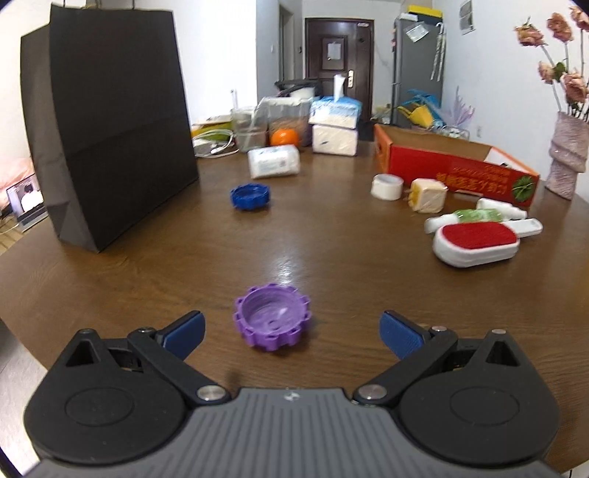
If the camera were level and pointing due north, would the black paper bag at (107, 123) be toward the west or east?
west
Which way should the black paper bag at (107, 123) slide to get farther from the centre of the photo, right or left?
left
